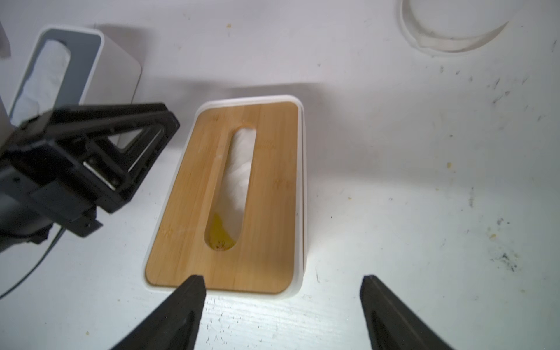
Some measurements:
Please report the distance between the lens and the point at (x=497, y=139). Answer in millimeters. 223 mm
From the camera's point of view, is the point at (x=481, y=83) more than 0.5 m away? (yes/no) no
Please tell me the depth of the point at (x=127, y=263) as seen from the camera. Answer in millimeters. 274 mm
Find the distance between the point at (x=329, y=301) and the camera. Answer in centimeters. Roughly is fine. 23 cm
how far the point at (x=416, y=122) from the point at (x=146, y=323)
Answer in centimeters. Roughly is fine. 29 cm
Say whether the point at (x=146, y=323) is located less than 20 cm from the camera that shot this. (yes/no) yes
